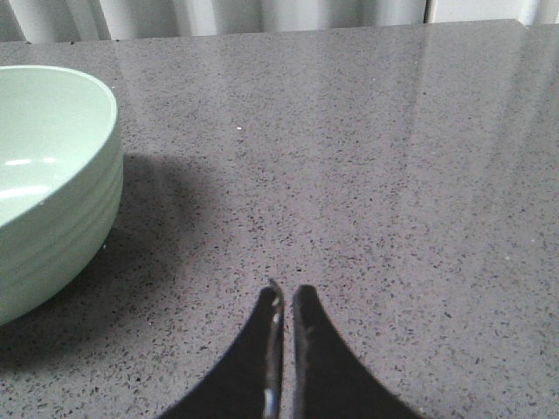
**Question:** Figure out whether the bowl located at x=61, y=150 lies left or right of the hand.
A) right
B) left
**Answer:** B

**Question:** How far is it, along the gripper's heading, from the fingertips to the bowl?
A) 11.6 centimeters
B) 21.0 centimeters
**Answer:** B

